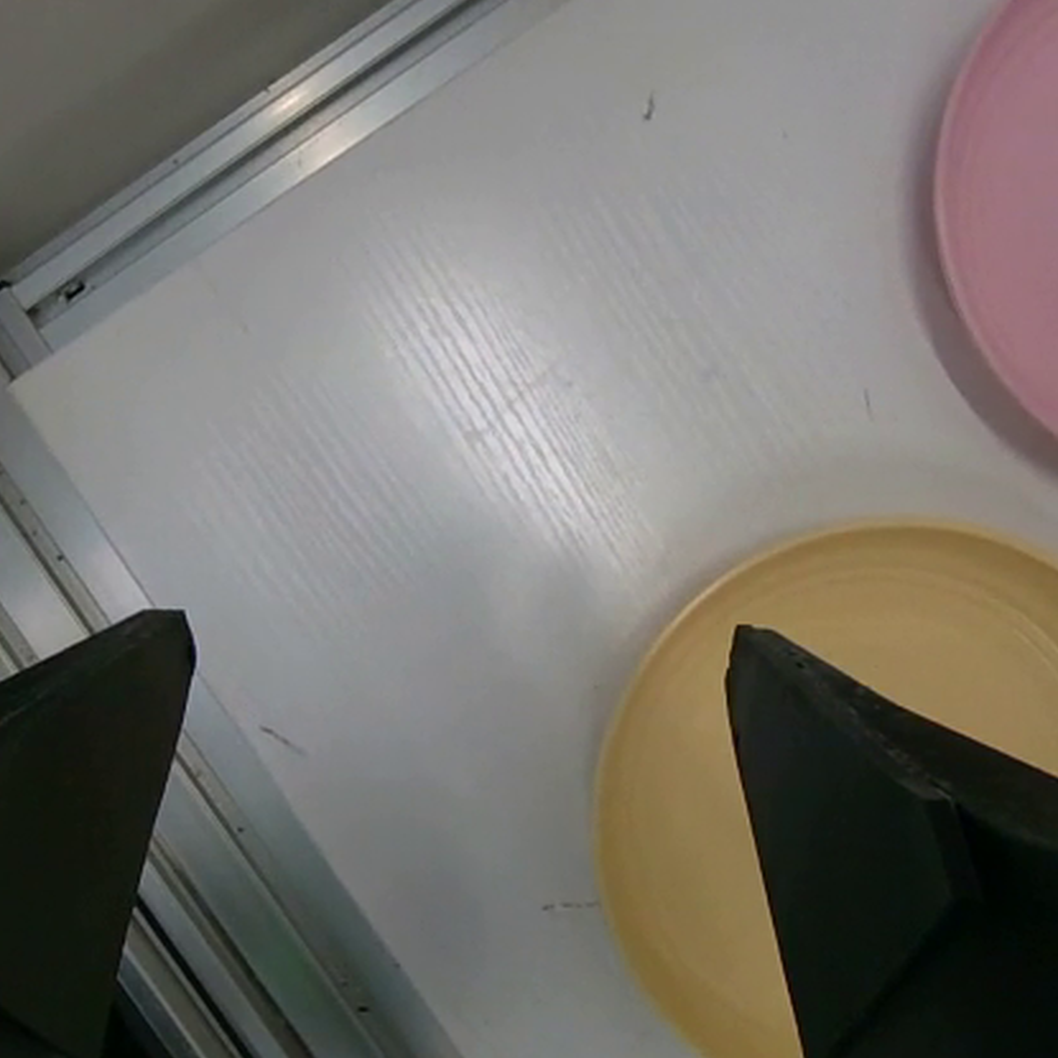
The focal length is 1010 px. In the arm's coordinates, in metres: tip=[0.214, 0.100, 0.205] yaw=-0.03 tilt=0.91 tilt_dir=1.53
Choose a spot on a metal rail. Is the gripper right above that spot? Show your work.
Metal rail: at (59, 574)
Spot straight below the gripper: (465, 594)
Gap right in the picture: about -0.145 m
Gap up in the picture: about 0.005 m
Picture right, in the arm's axes = (cos(yaw), sin(yaw)) = (cos(-0.03), sin(-0.03)) = (1.000, -0.030)
Picture up, in the arm's axes = (-sin(yaw), cos(yaw)) = (0.030, 1.000)
Move = gap right * picture right + gap up * picture up = -0.145 * (1.000, -0.030) + 0.005 * (0.030, 1.000) = (-0.145, 0.009) m
Target = tip + move = (0.214, 0.100) + (-0.145, 0.009) = (0.069, 0.109) m
Distance to move = sqrt((-0.145)^2 + 0.009^2) = 0.145 m
Lined up (within 0.02 m)? 0.145 >= 0.02, so no
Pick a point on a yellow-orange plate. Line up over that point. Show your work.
Yellow-orange plate: at (926, 638)
Spot straight below the gripper: (465, 594)
Gap right in the picture: about 0.156 m
Gap up in the picture: about -0.013 m
Picture right, in the arm's axes = (cos(yaw), sin(yaw)) = (cos(-0.03), sin(-0.03)) = (1.000, -0.030)
Picture up, in the arm's axes = (-sin(yaw), cos(yaw)) = (0.030, 1.000)
Move = gap right * picture right + gap up * picture up = 0.156 * (1.000, -0.030) + (-0.013) * (0.030, 1.000) = (0.156, -0.018) m
Target = tip + move = (0.214, 0.100) + (0.156, -0.018) = (0.370, 0.082) m
Distance to move = sqrt(0.156^2 + (-0.018)^2) = 0.157 m
Lined up before the move (within 0.02 m)? 0.157 >= 0.02, so no
